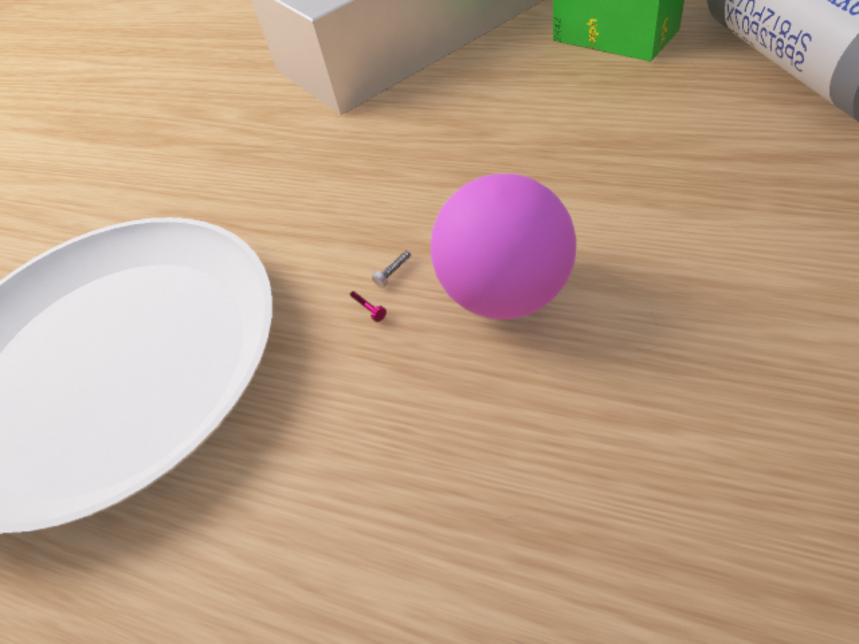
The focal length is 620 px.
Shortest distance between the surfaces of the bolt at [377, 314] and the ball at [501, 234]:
2.9 centimeters
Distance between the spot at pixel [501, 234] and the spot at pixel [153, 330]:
16.7 centimeters
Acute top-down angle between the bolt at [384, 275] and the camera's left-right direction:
49 degrees
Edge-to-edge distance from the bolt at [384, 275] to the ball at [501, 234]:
2.6 centimeters
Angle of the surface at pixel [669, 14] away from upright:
0 degrees
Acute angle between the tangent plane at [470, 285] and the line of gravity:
13 degrees
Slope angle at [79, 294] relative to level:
2 degrees
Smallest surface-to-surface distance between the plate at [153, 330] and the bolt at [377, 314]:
3.4 centimeters
